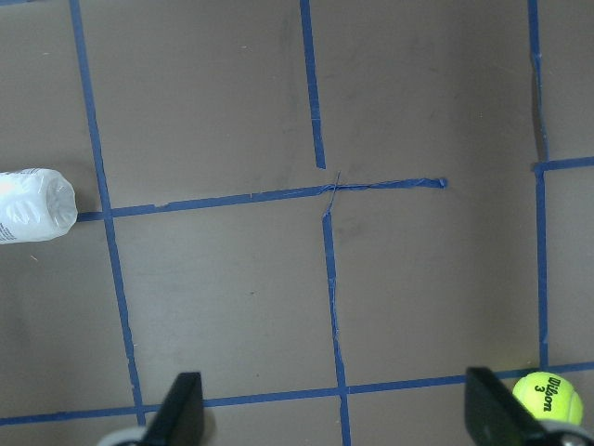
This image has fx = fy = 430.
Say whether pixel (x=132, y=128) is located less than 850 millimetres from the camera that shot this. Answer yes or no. Yes.
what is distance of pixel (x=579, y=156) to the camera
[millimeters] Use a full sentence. Relative to the camera, pixel (x=579, y=156) sits at a depth of 472 millimetres.
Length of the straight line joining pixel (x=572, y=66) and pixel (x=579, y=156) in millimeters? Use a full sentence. The 3D distance between pixel (x=572, y=66) and pixel (x=579, y=156) comes to 97 millimetres.
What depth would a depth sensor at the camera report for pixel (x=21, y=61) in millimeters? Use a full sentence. Pixel (x=21, y=61) is at a depth of 464 millimetres.
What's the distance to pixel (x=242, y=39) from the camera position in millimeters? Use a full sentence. The distance between the camera and pixel (x=242, y=39) comes out to 459 millimetres.
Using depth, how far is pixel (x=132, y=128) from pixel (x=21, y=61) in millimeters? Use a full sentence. The 3D distance between pixel (x=132, y=128) and pixel (x=21, y=61) comes to 137 millimetres.
